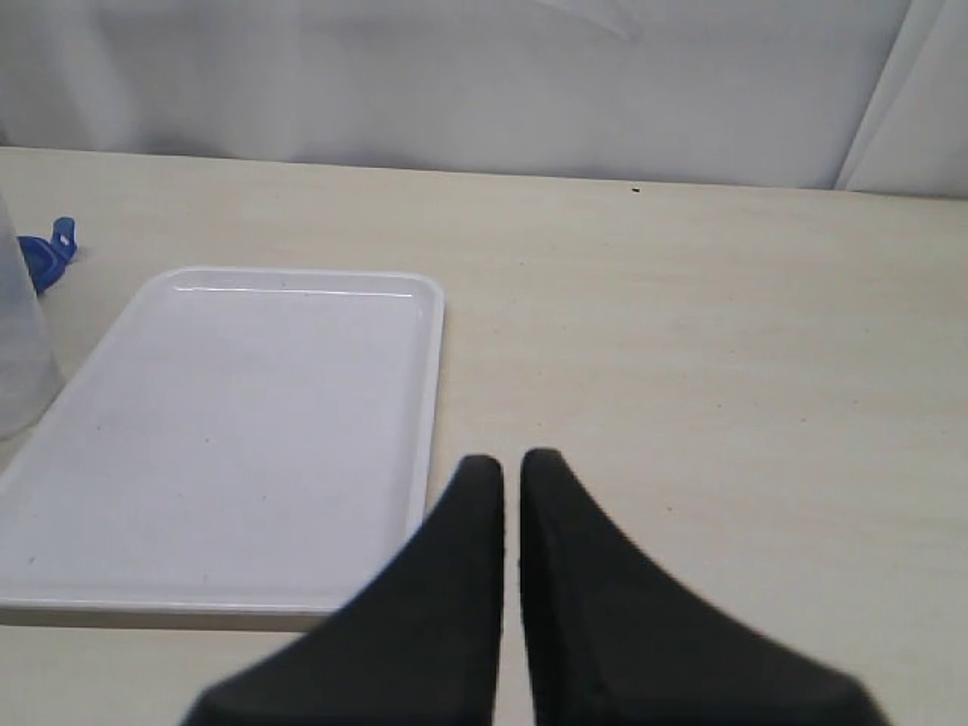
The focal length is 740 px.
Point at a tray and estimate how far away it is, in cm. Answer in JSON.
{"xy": [230, 462], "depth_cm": 38.5}
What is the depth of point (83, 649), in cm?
30.1
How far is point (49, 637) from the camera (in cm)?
30.5
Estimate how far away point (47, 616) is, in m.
0.312
